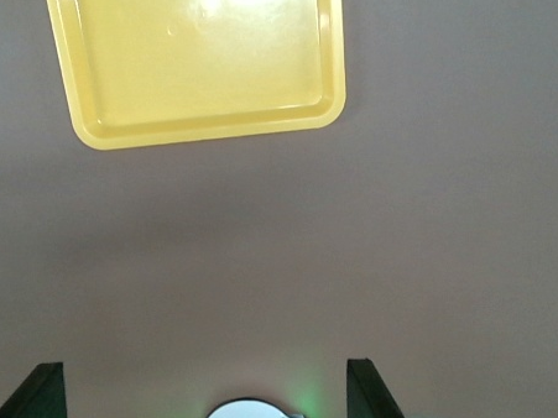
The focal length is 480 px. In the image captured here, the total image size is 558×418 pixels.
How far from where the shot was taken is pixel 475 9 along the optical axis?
1.872ft

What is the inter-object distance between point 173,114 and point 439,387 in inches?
22.05

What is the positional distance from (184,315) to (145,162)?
23.1 cm

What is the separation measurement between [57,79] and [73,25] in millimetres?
72

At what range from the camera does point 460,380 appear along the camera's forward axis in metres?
0.744

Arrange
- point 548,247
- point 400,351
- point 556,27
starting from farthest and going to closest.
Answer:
point 400,351
point 548,247
point 556,27

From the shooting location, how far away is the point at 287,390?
737mm

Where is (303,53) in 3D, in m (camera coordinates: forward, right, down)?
(0.576, 0.029, -0.187)

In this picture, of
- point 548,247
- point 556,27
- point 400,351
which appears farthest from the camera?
point 400,351

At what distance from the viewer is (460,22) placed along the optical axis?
0.575 metres

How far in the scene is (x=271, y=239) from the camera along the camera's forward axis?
0.654 meters

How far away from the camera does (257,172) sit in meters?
0.622

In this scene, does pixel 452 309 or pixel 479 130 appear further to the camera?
pixel 452 309

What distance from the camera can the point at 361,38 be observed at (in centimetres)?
57.5

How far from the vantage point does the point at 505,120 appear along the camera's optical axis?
2.022ft

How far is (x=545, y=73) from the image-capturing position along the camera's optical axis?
0.600m

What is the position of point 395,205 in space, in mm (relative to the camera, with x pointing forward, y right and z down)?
(647, 152, -5)

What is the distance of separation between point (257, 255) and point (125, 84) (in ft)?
0.931

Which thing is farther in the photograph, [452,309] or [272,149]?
[452,309]

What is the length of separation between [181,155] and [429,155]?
318mm

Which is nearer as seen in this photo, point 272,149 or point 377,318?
point 272,149

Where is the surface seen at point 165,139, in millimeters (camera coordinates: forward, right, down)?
(576, -140, -86)

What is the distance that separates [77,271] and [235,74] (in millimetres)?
351
